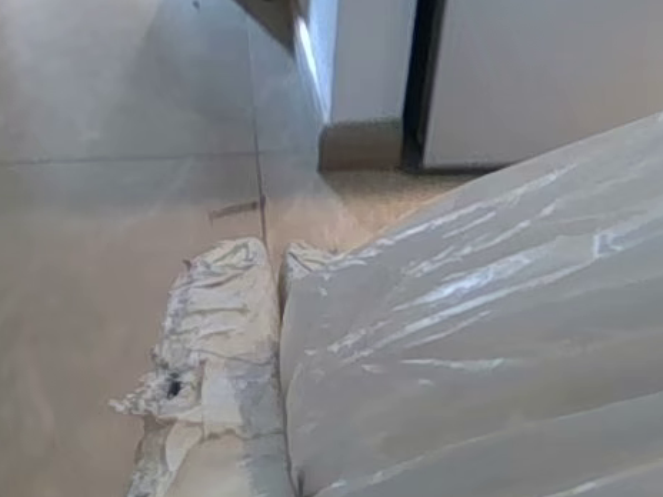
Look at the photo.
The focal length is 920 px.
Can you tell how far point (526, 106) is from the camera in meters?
1.24 metres
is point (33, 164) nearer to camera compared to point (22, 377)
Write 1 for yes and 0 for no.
0
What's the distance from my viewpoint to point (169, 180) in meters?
1.27 metres
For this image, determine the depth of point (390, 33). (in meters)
1.20 metres
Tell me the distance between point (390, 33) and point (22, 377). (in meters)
0.62 metres
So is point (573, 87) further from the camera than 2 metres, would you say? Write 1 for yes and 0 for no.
0
